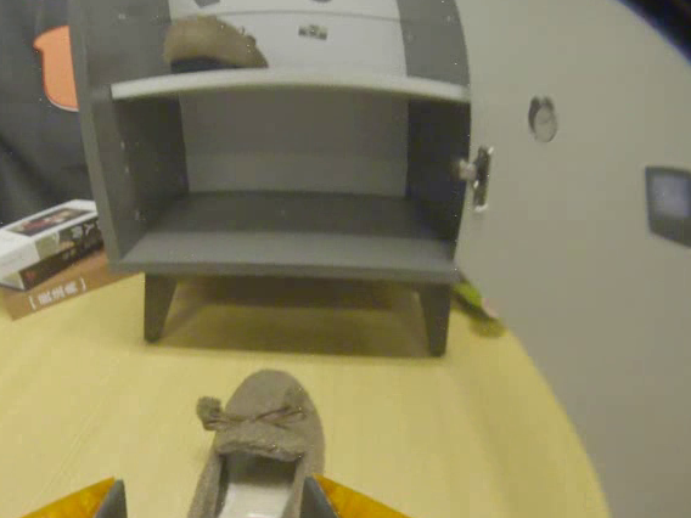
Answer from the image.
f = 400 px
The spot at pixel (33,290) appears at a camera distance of 18cm.
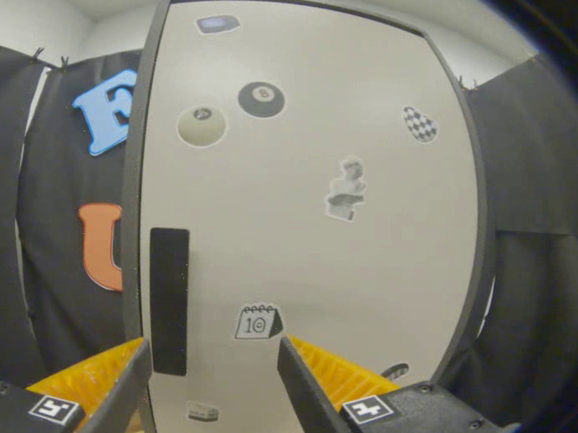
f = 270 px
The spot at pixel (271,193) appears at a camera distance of 22cm.
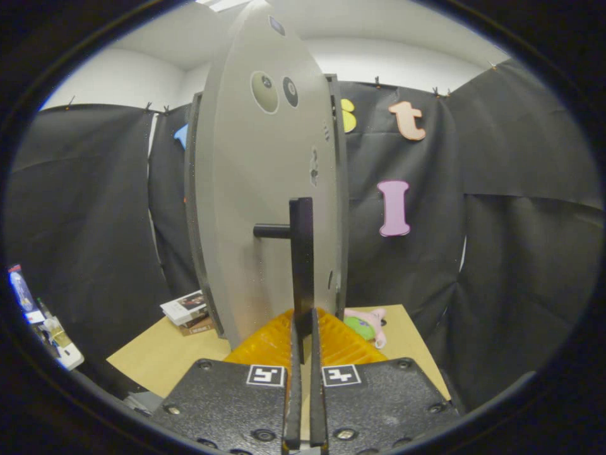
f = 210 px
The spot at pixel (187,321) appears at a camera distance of 25cm.
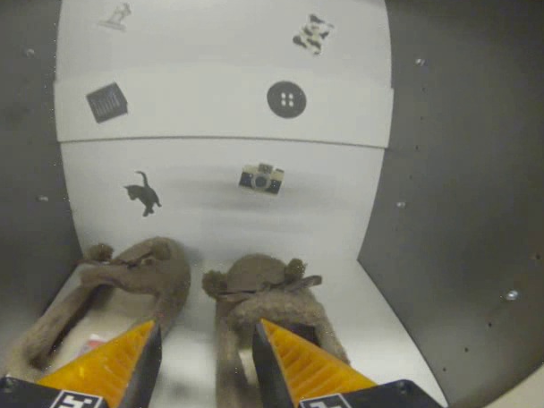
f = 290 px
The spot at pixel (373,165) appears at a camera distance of 32cm.
